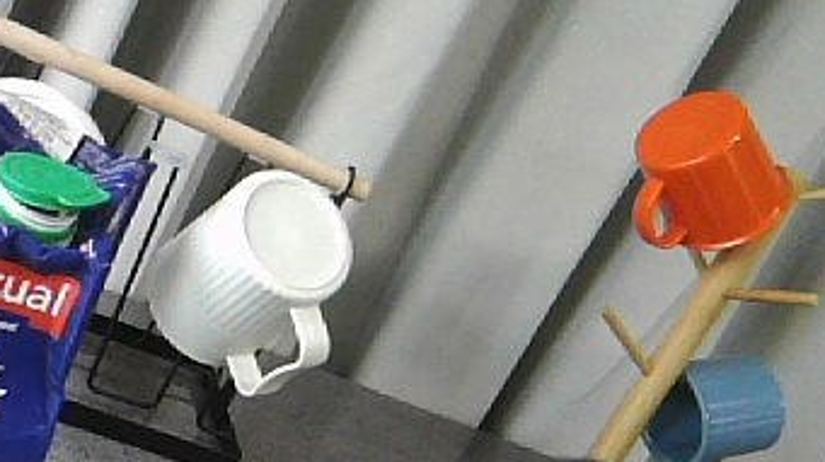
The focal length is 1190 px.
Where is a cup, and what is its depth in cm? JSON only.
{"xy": [240, 281], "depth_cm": 59.8}
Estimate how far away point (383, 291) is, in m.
0.881
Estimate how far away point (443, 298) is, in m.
0.879
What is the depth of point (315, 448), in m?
0.751
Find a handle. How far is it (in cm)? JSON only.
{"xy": [252, 380], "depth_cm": 64.8}
